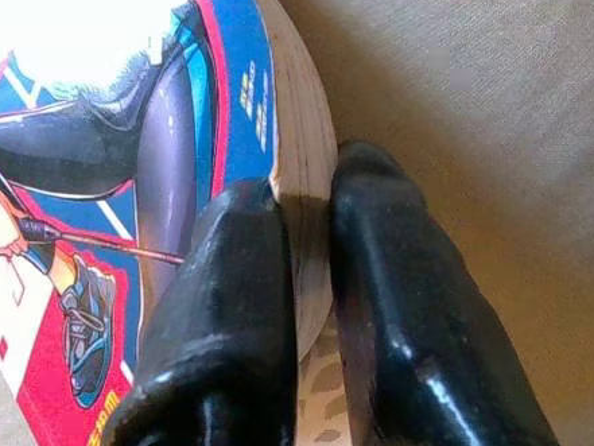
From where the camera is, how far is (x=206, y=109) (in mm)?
112

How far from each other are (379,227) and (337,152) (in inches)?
1.33

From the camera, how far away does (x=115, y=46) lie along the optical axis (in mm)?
124

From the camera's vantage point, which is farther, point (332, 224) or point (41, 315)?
point (41, 315)

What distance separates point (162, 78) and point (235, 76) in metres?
0.018

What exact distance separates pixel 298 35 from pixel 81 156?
0.063 metres

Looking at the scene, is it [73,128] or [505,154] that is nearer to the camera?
[505,154]

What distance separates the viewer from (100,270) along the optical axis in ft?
0.453

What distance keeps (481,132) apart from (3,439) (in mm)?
168

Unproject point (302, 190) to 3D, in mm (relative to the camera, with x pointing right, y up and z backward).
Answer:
(1, 6, -95)

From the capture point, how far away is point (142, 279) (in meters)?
0.129

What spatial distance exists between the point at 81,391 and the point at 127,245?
0.169ft

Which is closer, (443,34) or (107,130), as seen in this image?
(443,34)

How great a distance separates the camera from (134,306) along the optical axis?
5.17 inches

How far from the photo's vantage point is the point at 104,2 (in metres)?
0.124

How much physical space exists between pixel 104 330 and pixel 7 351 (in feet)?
0.188

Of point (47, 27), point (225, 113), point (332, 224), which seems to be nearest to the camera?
point (332, 224)

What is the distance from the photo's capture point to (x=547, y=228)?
0.336 ft

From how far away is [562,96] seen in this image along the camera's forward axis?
0.100 meters

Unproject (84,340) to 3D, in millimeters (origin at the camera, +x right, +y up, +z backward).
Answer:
(-59, -32, -146)

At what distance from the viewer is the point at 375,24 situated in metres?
0.112

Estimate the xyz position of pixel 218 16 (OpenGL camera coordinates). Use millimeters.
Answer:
(-16, 42, -113)

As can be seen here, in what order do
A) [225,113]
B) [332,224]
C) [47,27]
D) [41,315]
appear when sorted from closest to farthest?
[332,224]
[225,113]
[47,27]
[41,315]
